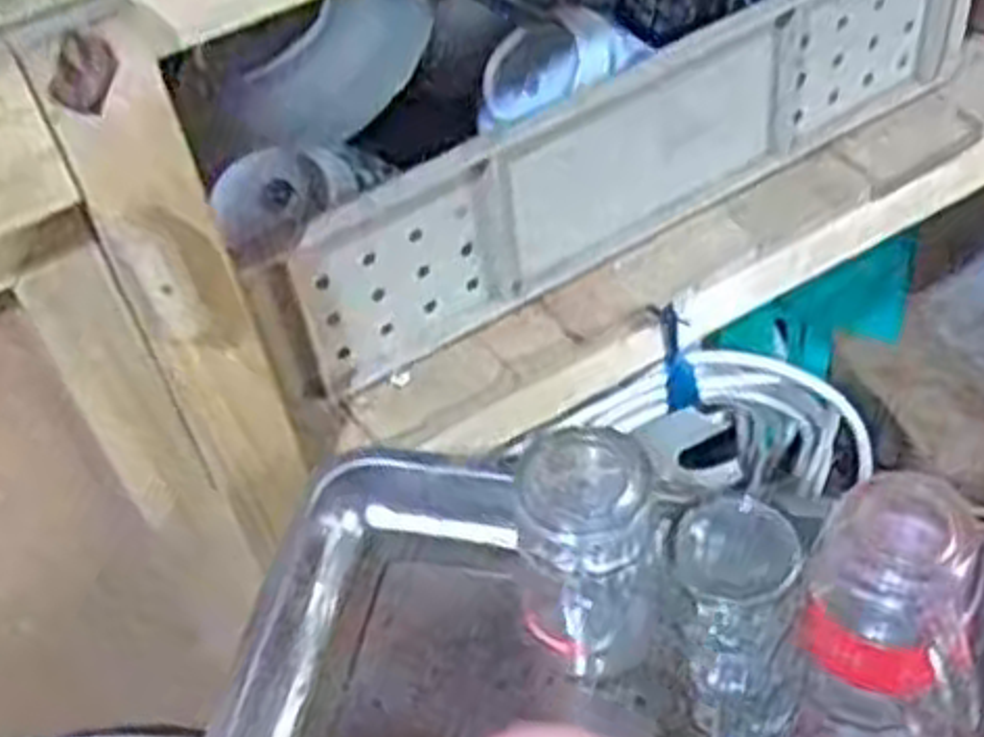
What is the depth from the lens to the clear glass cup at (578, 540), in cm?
65.4
